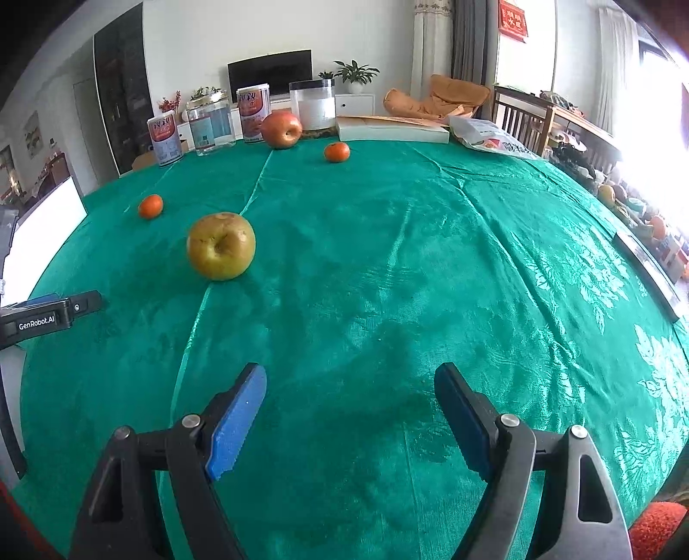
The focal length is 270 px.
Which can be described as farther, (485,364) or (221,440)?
(485,364)

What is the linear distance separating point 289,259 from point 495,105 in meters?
2.445

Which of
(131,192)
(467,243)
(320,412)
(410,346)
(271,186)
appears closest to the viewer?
(320,412)

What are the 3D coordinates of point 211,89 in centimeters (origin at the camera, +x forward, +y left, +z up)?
(185.9, 144.0, 216.4)

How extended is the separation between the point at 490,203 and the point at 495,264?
0.114m

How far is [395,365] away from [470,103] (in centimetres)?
232.9

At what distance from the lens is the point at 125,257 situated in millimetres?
207

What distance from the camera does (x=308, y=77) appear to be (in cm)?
197.1

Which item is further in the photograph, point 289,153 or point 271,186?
point 289,153

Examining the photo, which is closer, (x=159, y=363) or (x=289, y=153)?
(x=159, y=363)

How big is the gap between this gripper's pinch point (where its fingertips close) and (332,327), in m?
0.030

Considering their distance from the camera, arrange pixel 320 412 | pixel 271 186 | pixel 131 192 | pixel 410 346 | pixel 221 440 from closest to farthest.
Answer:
pixel 221 440
pixel 320 412
pixel 410 346
pixel 271 186
pixel 131 192

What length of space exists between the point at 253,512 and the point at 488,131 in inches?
22.93

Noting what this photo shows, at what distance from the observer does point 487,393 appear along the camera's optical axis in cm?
11.8

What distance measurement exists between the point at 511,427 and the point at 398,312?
100 millimetres

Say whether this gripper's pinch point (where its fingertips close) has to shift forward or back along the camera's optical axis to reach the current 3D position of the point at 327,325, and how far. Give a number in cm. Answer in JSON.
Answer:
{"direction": "forward", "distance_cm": 2.1}

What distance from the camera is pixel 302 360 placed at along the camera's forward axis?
135 mm

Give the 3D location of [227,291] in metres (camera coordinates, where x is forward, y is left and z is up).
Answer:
(0.170, 0.084, 0.003)

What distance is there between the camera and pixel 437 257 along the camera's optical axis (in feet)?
0.622

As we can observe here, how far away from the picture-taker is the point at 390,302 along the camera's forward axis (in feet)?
0.529

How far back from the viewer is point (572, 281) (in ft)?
0.569

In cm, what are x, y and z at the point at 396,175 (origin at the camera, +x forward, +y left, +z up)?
(29.5, -5.7, 14.6)

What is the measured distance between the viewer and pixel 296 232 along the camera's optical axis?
0.702ft

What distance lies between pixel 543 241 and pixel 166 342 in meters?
0.333

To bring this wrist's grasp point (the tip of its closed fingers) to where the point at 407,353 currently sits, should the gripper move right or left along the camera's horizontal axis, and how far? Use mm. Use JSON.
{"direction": "right", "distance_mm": 30}

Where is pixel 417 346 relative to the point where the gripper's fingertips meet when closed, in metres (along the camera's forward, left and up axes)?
(0.010, -0.036, 0.009)

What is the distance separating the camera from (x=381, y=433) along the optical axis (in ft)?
0.357
